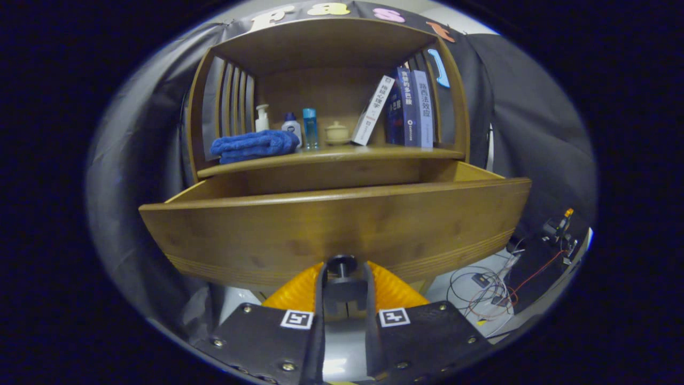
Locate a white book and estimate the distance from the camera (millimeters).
(372, 110), 395 millimetres
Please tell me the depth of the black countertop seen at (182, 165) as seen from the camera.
No black countertop in view, so I can't say.
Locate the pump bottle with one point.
(262, 118)
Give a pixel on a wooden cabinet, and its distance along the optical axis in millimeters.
(331, 214), 137 millimetres
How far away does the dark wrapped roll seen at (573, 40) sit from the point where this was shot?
This photo doesn't show any dark wrapped roll.
